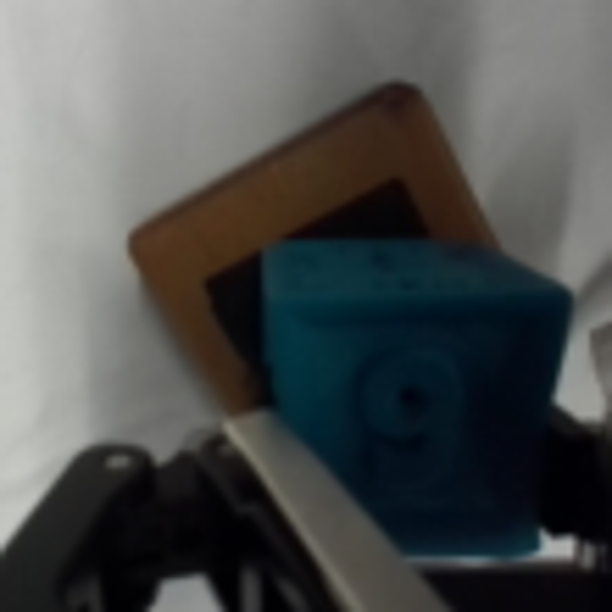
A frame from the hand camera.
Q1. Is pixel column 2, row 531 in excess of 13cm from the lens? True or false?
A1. True

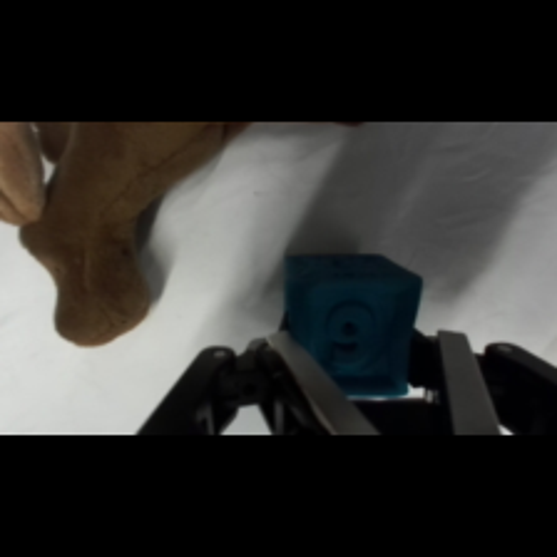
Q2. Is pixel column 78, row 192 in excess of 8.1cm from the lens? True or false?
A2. True

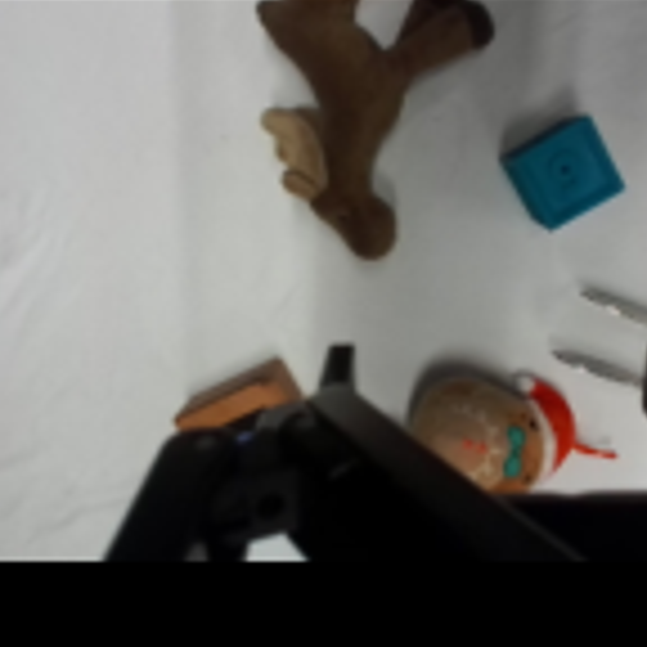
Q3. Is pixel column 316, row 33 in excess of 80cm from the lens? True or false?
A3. False

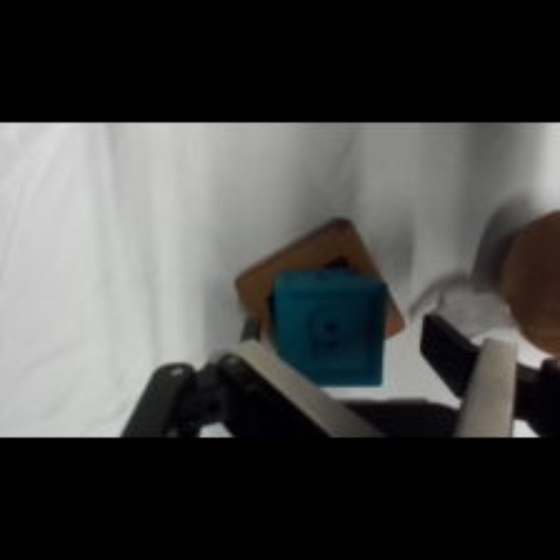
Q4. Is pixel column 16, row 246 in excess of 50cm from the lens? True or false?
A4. False

